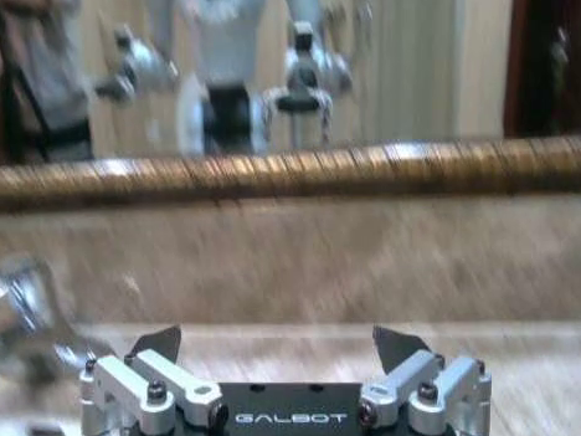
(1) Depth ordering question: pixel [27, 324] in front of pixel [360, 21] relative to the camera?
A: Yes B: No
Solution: A
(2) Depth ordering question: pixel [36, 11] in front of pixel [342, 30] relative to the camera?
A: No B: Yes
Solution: B
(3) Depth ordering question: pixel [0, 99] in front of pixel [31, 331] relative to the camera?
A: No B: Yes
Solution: A
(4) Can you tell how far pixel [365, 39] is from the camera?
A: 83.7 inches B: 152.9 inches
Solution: A
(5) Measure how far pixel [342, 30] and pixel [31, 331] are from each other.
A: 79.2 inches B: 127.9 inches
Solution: A
